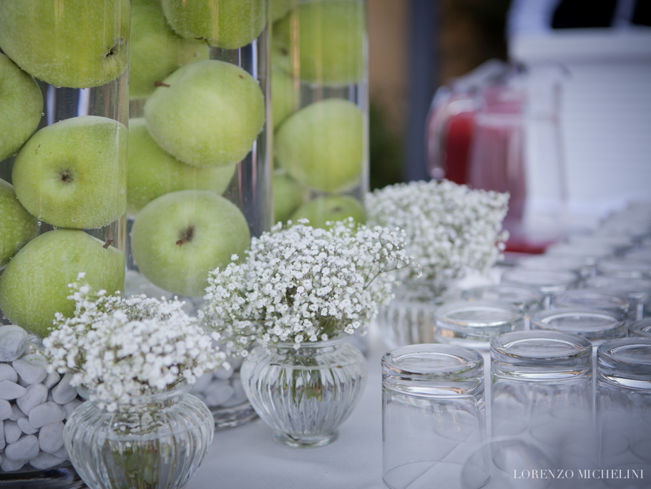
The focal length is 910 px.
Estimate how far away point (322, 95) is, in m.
0.796
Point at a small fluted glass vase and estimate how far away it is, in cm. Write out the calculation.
Location: (305, 388)
Edge pixels: (249, 399), (365, 376)
Apparent span = √((365 - 249)² + (399 - 376)²) = 118 px
Actual span ≈ 8.2 cm
Depth = focal length · actual span / apparent span = 910 · 8.2 / 118 = 63.2 cm
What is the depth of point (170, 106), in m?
0.635
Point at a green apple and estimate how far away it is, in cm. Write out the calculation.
Location: (54, 275)
Edge pixels: (1, 306), (113, 247)
Apparent span = √((113 - 1)² + (306 - 247)²) = 127 px
Actual span ≈ 8.1 cm
Depth = focal length · actual span / apparent span = 910 · 8.1 / 127 = 58.0 cm
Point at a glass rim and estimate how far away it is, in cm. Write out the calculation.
Location: (436, 354)
Edge pixels: (381, 360), (482, 361)
Apparent span = √((482 - 381)² + (361 - 360)²) = 101 px
Actual span ≈ 6.5 cm
Depth = focal length · actual span / apparent span = 910 · 6.5 / 101 = 58.6 cm
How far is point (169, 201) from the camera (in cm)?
64.9
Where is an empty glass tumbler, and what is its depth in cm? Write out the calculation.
Location: (545, 394)
Edge pixels: (520, 332), (572, 468)
Apparent span = √((572 - 520)² + (468 - 332)²) = 146 px
Actual span ≈ 9.4 cm
Depth = focal length · actual span / apparent span = 910 · 9.4 / 146 = 58.6 cm
